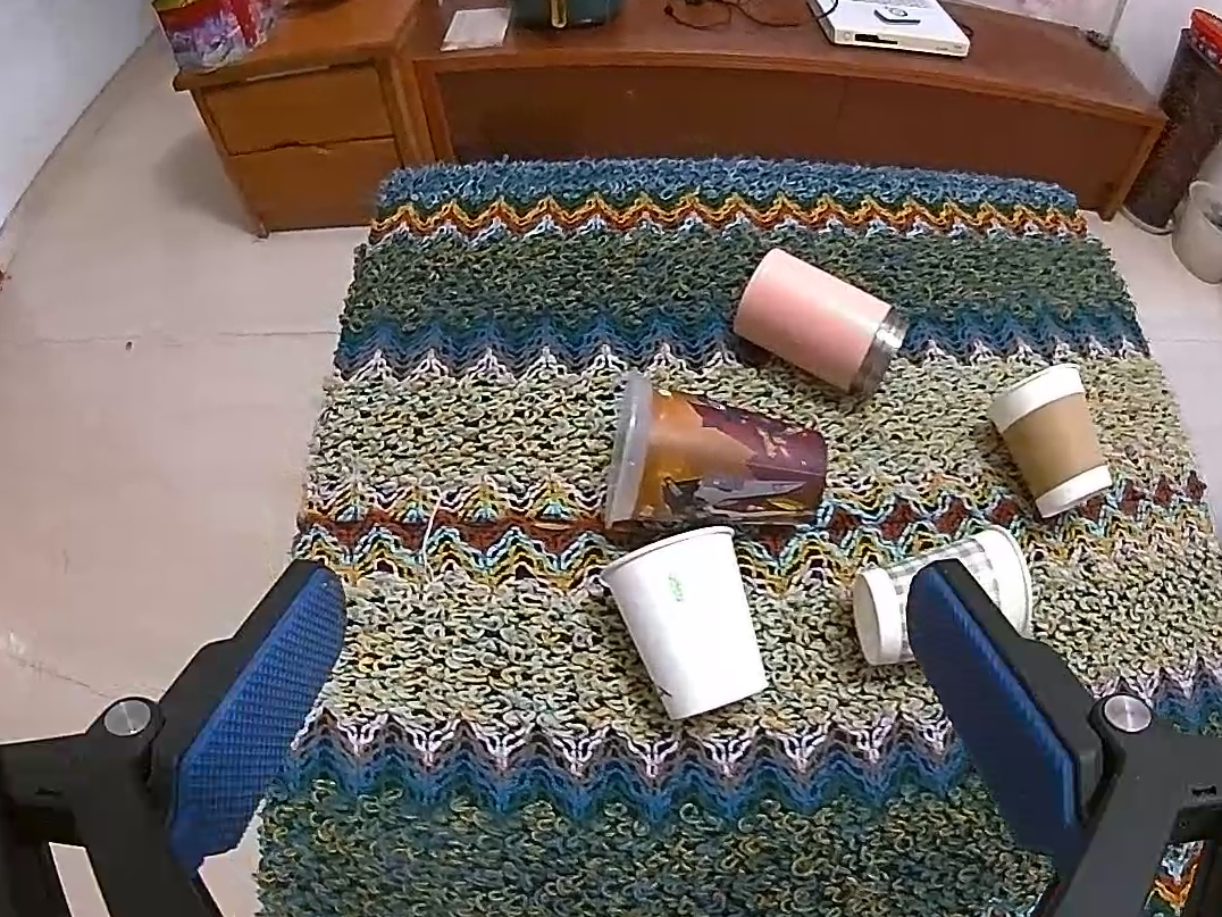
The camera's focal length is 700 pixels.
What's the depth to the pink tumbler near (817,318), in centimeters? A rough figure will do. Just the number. 42
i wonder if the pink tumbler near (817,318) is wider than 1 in Yes.
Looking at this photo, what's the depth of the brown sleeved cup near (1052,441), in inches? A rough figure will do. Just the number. 15
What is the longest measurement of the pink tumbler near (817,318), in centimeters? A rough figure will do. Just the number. 10
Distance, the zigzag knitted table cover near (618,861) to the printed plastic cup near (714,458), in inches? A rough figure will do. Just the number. 9
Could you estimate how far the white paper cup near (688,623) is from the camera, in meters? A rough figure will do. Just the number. 0.31
